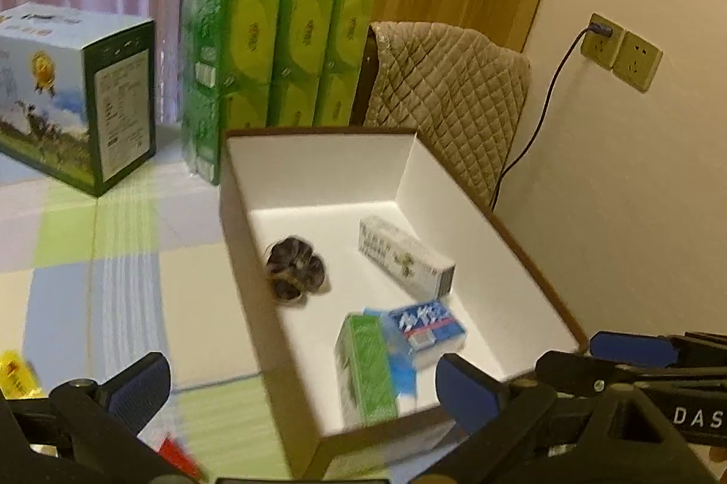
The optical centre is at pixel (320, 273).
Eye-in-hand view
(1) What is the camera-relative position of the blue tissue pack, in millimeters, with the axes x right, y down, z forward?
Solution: (112, 69, 409)
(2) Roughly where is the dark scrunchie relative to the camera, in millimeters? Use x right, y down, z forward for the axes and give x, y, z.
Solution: (-12, 13, 444)
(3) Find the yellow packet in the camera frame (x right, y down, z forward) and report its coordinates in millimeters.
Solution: (-256, 103, 319)
